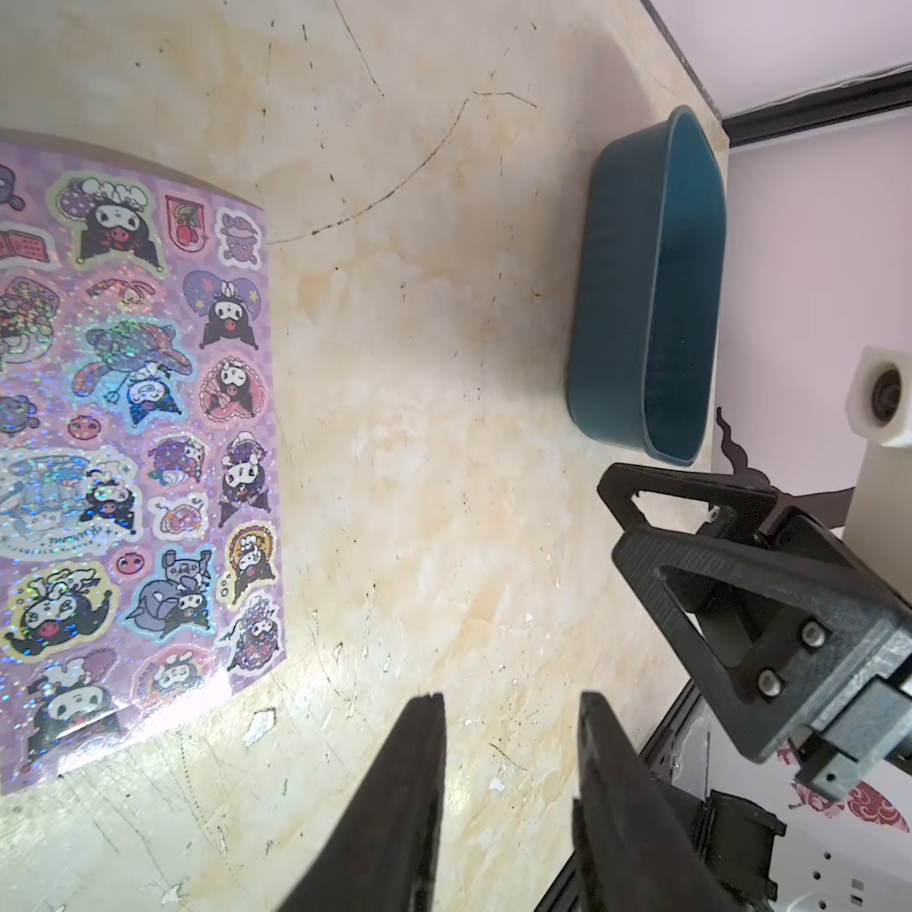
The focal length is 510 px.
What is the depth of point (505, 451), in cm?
32.8
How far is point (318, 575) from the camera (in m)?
0.223
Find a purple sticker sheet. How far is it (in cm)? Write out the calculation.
Location: (102, 270)
Opposite edges: (91, 162), (157, 732)
Size in the image = sqrt((157 - 91)^2 + (732 - 162)^2) = 574 px
Physical size: about 17.2 cm
Depth = focal length * physical size / size in the image = 510 * 17.2 / 574 = 15.3 cm
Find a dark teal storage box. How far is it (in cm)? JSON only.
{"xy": [640, 372], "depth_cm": 33.3}
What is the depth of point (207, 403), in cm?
17.8
